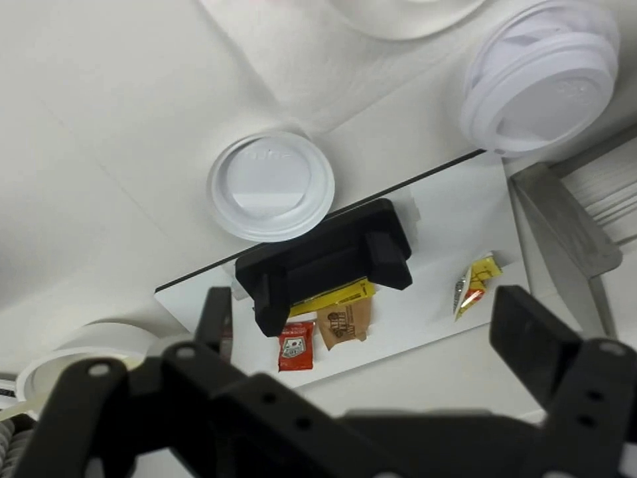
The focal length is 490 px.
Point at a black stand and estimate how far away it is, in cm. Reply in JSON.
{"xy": [324, 255], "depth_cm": 38.4}
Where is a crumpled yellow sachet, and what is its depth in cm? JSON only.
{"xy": [476, 286], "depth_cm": 41.8}
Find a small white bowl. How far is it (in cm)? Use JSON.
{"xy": [272, 186], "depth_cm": 35.8}
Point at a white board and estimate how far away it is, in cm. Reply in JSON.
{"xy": [445, 198], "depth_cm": 37.5}
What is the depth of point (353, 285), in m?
0.417
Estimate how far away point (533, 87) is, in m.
0.288
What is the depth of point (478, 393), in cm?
53.9
